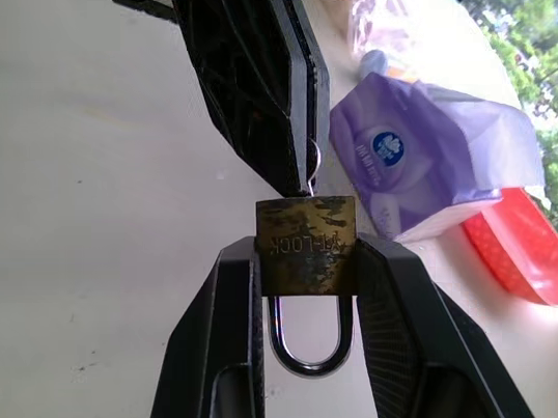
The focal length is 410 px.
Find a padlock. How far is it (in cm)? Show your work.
Position in the image: (307, 233)
Edges: (257, 246), (354, 245)
Span in pixels = sqrt((354 - 257)**2 + (246 - 245)**2) = 97 px
Physical span ~ 2.2 cm
Depth = focal length * physical span / span in pixels = 410 * 2.2 / 97 = 9.3 cm
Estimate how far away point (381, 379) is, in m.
0.08
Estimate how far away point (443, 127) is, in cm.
28.8
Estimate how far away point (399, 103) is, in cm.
30.1
